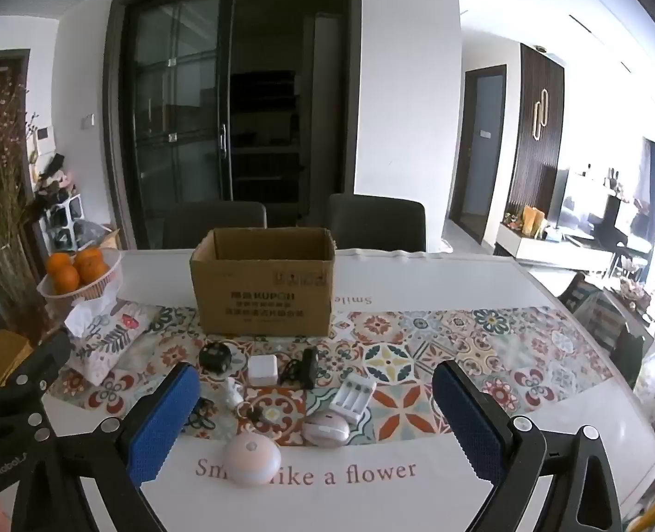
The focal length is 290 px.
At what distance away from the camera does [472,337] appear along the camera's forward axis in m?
0.510

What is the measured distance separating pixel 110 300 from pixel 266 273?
1.043 feet

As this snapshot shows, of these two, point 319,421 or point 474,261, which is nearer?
point 319,421

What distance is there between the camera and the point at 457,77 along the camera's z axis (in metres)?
1.276

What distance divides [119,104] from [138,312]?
169.1 centimetres

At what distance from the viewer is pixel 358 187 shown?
62.23 inches

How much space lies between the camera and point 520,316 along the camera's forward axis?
1.885 feet

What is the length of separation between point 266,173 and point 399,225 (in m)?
1.205

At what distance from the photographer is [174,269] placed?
69.0 centimetres

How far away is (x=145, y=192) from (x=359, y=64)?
154.4 centimetres

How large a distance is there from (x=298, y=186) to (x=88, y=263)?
159.6 centimetres

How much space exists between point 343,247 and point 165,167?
1.342 meters

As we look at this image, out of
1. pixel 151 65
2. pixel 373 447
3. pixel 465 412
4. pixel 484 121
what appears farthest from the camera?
pixel 484 121

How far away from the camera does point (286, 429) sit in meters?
0.331

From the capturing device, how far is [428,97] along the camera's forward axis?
1.343 m

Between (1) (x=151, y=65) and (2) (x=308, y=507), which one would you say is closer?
(2) (x=308, y=507)

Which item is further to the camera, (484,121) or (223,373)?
(484,121)

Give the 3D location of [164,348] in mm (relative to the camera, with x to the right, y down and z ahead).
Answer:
(-293, 146, 439)

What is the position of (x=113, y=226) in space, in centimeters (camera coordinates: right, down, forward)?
(-146.2, -29.6, 155.0)

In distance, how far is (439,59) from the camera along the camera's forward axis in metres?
1.227

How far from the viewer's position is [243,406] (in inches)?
14.03

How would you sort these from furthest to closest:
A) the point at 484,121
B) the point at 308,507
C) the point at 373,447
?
the point at 484,121 → the point at 373,447 → the point at 308,507

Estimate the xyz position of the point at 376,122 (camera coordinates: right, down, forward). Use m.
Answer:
(0.270, -0.787, 1.406)
